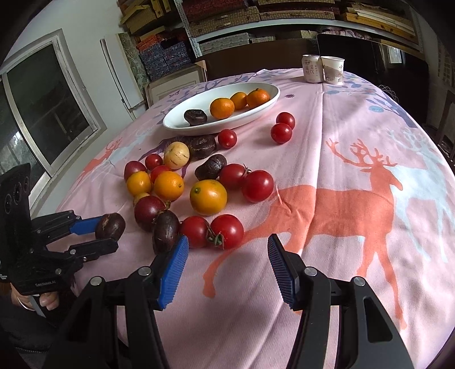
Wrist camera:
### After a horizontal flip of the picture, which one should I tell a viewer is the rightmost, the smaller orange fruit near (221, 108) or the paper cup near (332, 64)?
the smaller orange fruit

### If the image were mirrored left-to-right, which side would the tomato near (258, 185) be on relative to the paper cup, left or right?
right

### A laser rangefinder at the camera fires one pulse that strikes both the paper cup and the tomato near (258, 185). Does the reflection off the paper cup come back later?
yes

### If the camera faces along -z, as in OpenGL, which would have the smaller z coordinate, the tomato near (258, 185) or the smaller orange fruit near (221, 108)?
the smaller orange fruit

